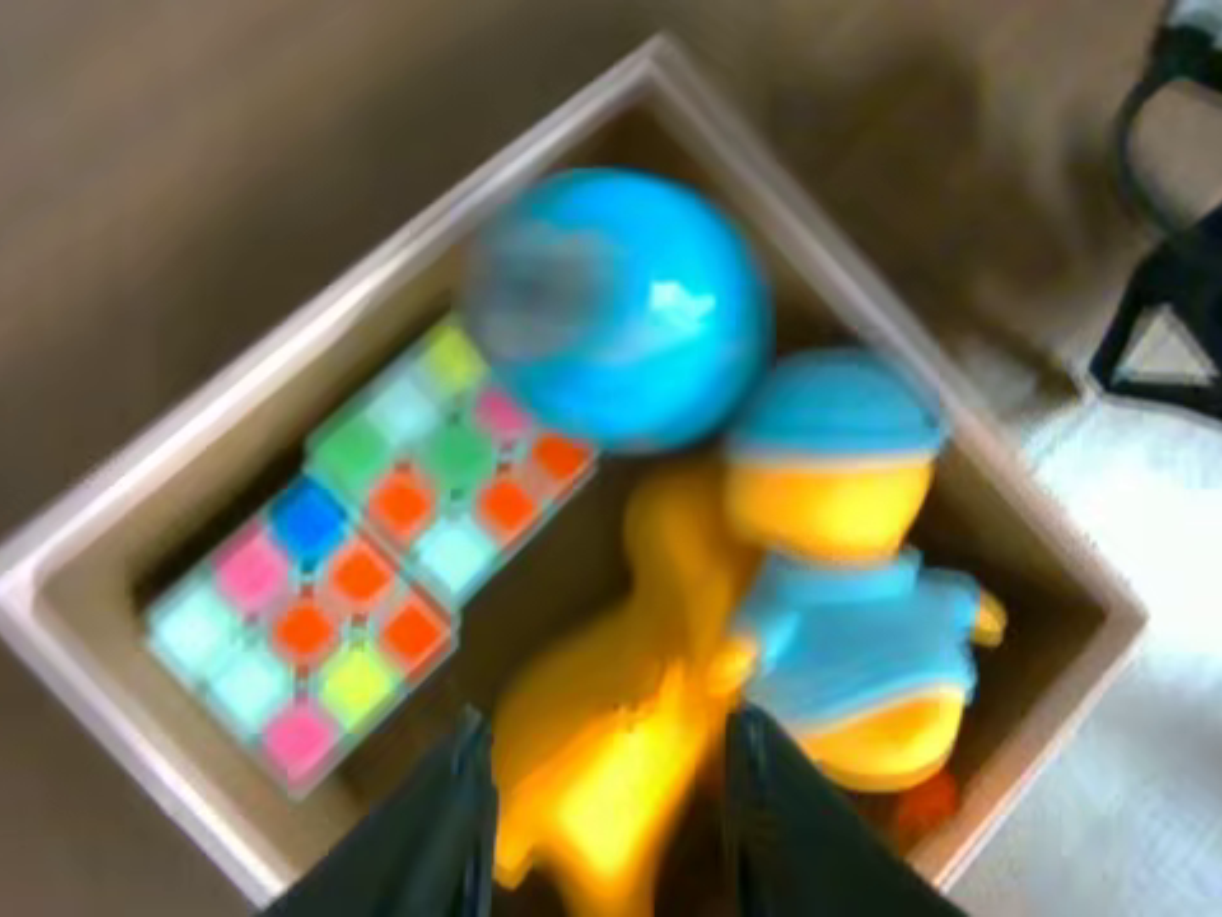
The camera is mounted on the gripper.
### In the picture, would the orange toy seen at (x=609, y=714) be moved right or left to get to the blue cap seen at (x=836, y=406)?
right

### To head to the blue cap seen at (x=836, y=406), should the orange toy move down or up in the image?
up

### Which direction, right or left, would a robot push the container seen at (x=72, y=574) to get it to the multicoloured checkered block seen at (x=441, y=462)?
right

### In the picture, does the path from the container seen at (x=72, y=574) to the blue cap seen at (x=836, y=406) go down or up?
up

